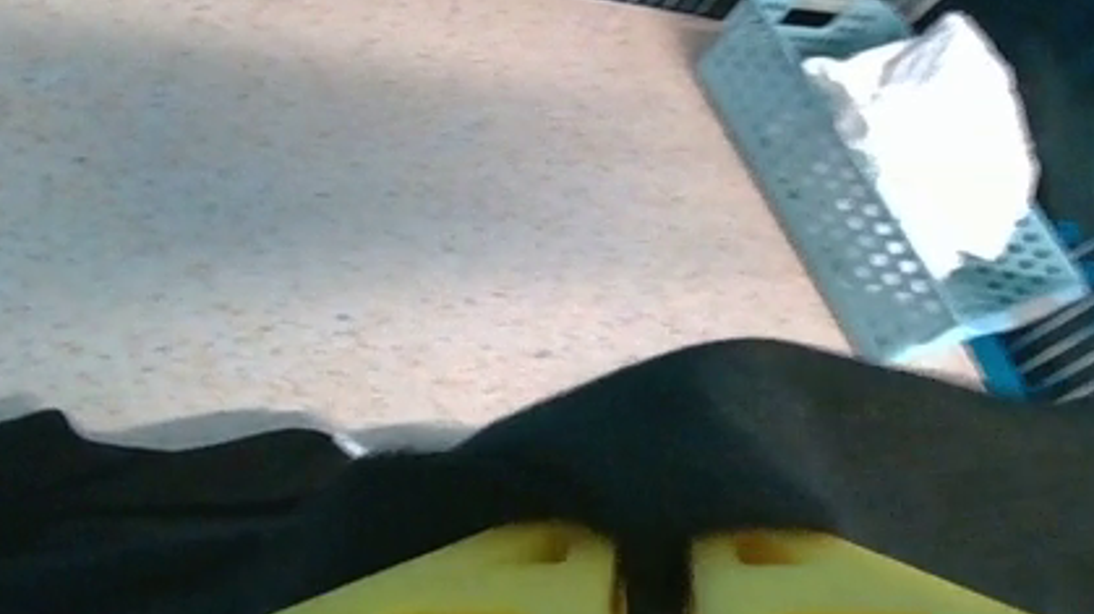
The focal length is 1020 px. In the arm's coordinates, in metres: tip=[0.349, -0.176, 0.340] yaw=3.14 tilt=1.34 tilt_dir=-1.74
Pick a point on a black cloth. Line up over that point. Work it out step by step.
Black cloth: pixel (9, 576)
Going straight down, the gripper lands at: (653, 549)
Offset right in the picture ≈ -0.039 m
Offset up in the picture ≈ 0.094 m (as if seen from straight overhead; perspective puts the point's pixel below the landing spot)
Picture right, in the arm's axes = (cos(yaw), sin(yaw)) = (cos(3.14), sin(3.14)) = (-1.000, 0.002)
Picture up, in the arm's axes = (-sin(yaw), cos(yaw)) = (-0.002, -1.000)
Move = offset right × picture right + offset up × picture up = -0.039 × (-1.000, 0.002) + 0.094 × (-0.002, -1.000) = (0.039, -0.094) m
Target = tip + move = (0.349, -0.176) + (0.039, -0.094) = (0.388, -0.270) m
Length of the move = √(0.039² + (-0.094)²) = 0.102 m
Already lined up (within 0.02 m)? 0.102 ≥ 0.02, so no
